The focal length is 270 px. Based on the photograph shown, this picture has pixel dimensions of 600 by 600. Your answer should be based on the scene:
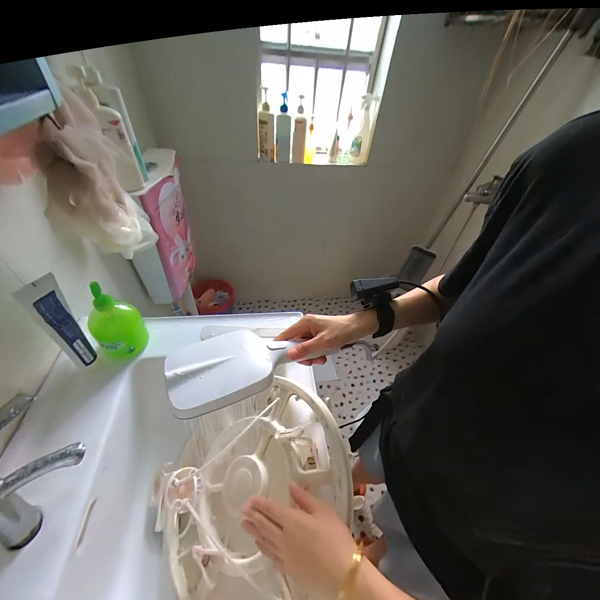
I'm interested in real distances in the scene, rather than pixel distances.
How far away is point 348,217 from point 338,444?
1.318 meters

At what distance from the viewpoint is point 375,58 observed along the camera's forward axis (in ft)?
3.235

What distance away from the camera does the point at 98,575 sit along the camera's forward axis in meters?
0.379

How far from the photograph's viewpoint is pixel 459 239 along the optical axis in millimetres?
1075

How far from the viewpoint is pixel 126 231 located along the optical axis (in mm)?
435

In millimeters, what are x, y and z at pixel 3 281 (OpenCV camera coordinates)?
(-438, -27, 392)

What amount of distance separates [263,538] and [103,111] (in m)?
0.783

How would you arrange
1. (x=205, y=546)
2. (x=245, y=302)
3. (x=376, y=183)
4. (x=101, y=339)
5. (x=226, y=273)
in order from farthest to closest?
(x=245, y=302), (x=226, y=273), (x=376, y=183), (x=101, y=339), (x=205, y=546)

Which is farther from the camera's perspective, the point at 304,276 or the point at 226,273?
the point at 304,276

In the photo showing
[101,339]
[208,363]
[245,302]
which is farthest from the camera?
[245,302]

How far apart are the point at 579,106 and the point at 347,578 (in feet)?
4.192

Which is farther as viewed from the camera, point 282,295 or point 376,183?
point 282,295

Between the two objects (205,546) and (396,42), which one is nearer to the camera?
(205,546)

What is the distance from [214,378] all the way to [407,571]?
19.19 inches

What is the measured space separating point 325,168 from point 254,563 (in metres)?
1.244

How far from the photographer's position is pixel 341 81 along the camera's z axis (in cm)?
104.7

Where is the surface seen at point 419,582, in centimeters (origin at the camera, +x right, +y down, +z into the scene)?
(19.6, 46.2, 43.4)

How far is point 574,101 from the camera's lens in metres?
0.786

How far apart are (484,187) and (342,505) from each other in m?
1.095

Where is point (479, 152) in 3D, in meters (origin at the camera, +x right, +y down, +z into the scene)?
(0.619, -0.508, 0.916)

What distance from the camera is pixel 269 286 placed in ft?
5.734

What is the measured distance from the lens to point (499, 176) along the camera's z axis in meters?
0.904

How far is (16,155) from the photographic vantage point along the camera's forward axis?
334mm
